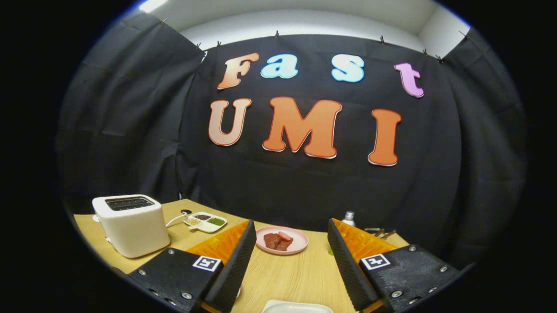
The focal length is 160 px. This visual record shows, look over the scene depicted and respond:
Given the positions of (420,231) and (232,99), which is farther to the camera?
(232,99)

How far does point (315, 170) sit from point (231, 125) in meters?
0.56

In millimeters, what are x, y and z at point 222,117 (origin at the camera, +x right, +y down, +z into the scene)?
(-349, -276, 947)

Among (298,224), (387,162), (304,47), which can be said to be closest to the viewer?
(387,162)

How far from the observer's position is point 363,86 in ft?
2.34

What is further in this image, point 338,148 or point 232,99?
point 232,99

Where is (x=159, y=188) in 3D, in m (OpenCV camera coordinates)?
(-0.836, 0.253, 0.897)

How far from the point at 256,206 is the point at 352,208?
49.2 cm

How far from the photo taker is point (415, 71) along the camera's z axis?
0.63 m

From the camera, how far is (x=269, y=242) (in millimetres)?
462

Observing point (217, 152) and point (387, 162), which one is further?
point (217, 152)

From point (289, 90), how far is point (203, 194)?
94.3 centimetres

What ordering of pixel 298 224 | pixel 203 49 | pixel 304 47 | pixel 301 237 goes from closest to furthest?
pixel 301 237
pixel 298 224
pixel 304 47
pixel 203 49

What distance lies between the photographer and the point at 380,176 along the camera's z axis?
654 mm

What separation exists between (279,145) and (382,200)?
591 millimetres

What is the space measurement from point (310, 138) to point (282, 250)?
56.2 cm

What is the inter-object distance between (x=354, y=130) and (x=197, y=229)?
0.83 m

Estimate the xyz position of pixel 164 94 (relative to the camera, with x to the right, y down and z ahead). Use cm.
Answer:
(-83.8, -50.2, 89.1)

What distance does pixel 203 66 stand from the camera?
1091 millimetres

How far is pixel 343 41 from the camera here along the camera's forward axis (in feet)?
2.59

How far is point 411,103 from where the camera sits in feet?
2.06

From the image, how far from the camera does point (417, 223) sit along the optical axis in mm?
554

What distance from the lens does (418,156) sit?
60.1cm
